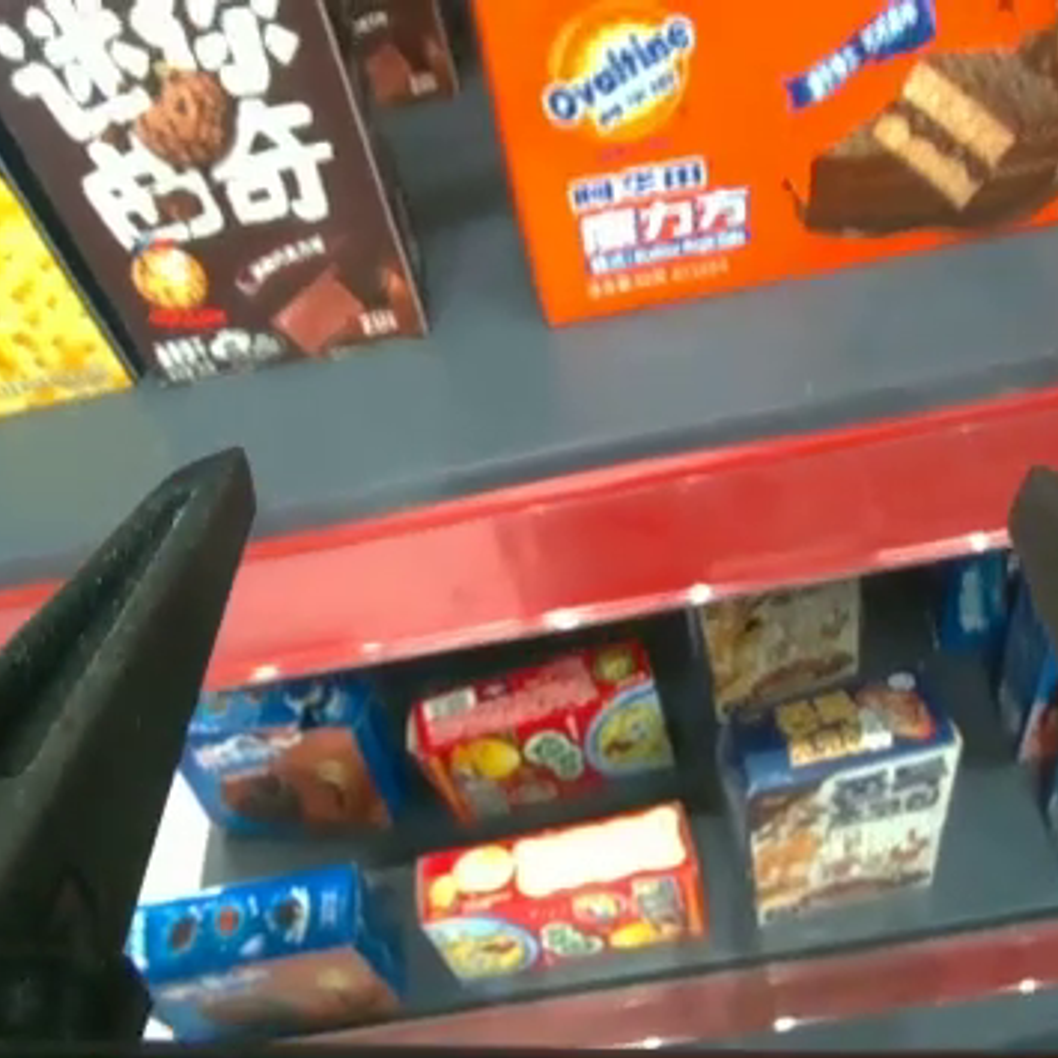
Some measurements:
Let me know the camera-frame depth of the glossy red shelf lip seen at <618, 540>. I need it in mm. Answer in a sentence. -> The distance between the lens and the glossy red shelf lip seen at <618, 540> is 267 mm.
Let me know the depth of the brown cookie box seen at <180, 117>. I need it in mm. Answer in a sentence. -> The distance between the lens and the brown cookie box seen at <180, 117> is 255 mm.
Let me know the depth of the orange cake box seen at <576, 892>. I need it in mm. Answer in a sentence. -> The distance between the lens and the orange cake box seen at <576, 892> is 534 mm.
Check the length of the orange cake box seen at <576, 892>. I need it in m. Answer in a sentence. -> The longest visible dimension of the orange cake box seen at <576, 892> is 0.15 m.
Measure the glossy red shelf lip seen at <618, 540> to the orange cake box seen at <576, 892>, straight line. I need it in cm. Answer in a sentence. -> A string stretched from the glossy red shelf lip seen at <618, 540> to the orange cake box seen at <576, 892> would measure 33 cm.
